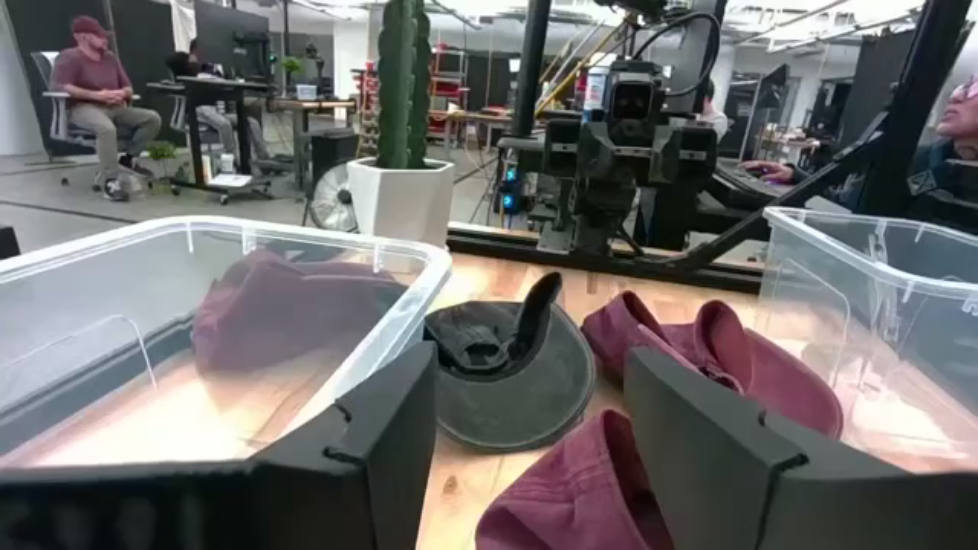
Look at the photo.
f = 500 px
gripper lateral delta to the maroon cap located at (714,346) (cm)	17.9 right
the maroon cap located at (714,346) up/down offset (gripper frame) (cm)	14.3 down
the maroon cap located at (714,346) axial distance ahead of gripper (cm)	28.4
